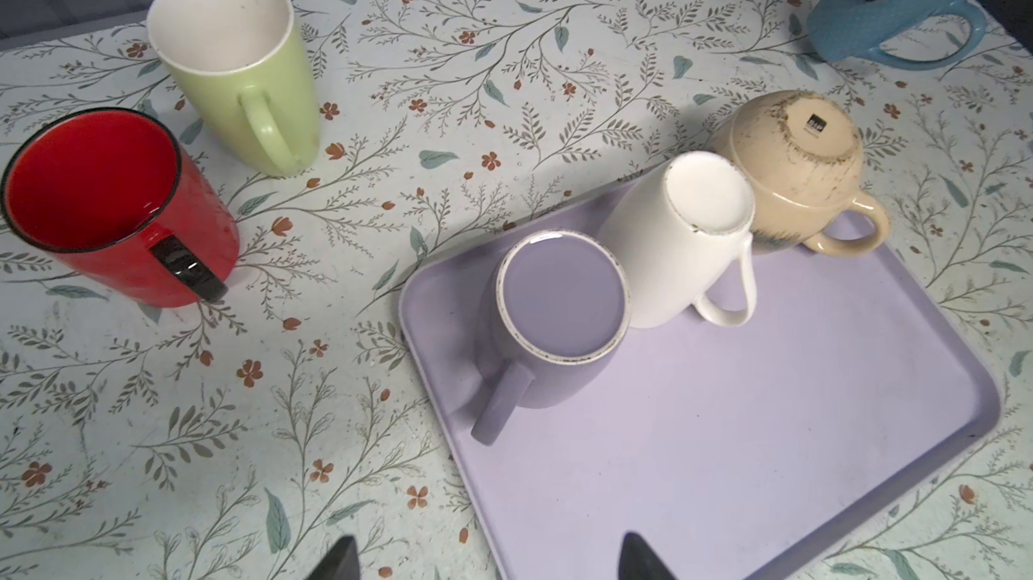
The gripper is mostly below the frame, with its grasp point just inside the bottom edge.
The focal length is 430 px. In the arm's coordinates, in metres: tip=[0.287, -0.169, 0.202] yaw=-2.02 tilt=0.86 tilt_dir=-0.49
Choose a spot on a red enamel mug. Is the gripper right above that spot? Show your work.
Red enamel mug: at (107, 197)
Spot straight below the gripper: (467, 526)
Gap right in the image ≈ -0.236 m
Gap up in the image ≈ 0.185 m
Image right, in the arm's axes = (cos(yaw), sin(yaw)) = (cos(-2.02), sin(-2.02)) = (-0.434, -0.901)
Image up, in the arm's axes = (-sin(yaw), cos(yaw)) = (0.901, -0.434)
Move = gap right × image right + gap up × image up = -0.236 × (-0.434, -0.901) + 0.185 × (0.901, -0.434) = (0.269, 0.132) m
Goal = tip + move = (0.287, -0.169) + (0.269, 0.132) = (0.556, -0.037) m
Distance to move = √(0.269² + 0.132²) = 0.300 m
Lined up (within 0.02 m)? 0.300 ≥ 0.02, so no
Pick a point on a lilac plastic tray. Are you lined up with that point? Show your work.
Lilac plastic tray: at (738, 442)
Spot straight below the gripper: (467, 526)
Gap right in the image ≈ 0.187 m
Gap up in the image ≈ 0.048 m
Image right, in the arm's axes = (cos(yaw), sin(yaw)) = (cos(-2.02), sin(-2.02)) = (-0.434, -0.901)
Image up, in the arm's axes = (-sin(yaw), cos(yaw)) = (0.901, -0.434)
Move = gap right × image right + gap up × image up = 0.187 × (-0.434, -0.901) + 0.048 × (0.901, -0.434) = (-0.038, -0.189) m
Goal = tip + move = (0.287, -0.169) + (-0.038, -0.189) = (0.249, -0.358) m
Distance to move = √((-0.038)² + (-0.189)²) = 0.193 m
Lined up (within 0.02 m)? 0.193 ≥ 0.02, so no
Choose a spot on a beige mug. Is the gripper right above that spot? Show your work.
Beige mug: at (790, 136)
Spot straight below the gripper: (467, 526)
Gap right in the image ≈ 0.202 m
Gap up in the image ≈ 0.213 m
Image right, in the arm's axes = (cos(yaw), sin(yaw)) = (cos(-2.02), sin(-2.02)) = (-0.434, -0.901)
Image up, in the arm's axes = (-sin(yaw), cos(yaw)) = (0.901, -0.434)
Move = gap right × image right + gap up × image up = 0.202 × (-0.434, -0.901) + 0.213 × (0.901, -0.434) = (0.104, -0.274) m
Goal = tip + move = (0.287, -0.169) + (0.104, -0.274) = (0.391, -0.443) m
Distance to move = √(0.104² + (-0.274)²) = 0.293 m
Lined up (within 0.02 m)? 0.293 ≥ 0.02, so no
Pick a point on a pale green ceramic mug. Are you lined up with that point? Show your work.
Pale green ceramic mug: at (223, 31)
Spot straight below the gripper: (467, 526)
Gap right in the image ≈ -0.168 m
Gap up in the image ≈ 0.287 m
Image right, in the arm's axes = (cos(yaw), sin(yaw)) = (cos(-2.02), sin(-2.02)) = (-0.434, -0.901)
Image up, in the arm's axes = (-sin(yaw), cos(yaw)) = (0.901, -0.434)
Move = gap right × image right + gap up × image up = -0.168 × (-0.434, -0.901) + 0.287 × (0.901, -0.434) = (0.331, 0.027) m
Goal = tip + move = (0.287, -0.169) + (0.331, 0.027) = (0.618, -0.142) m
Distance to move = √(0.331² + 0.027²) = 0.332 m
Lined up (within 0.02 m)? 0.332 ≥ 0.02, so no
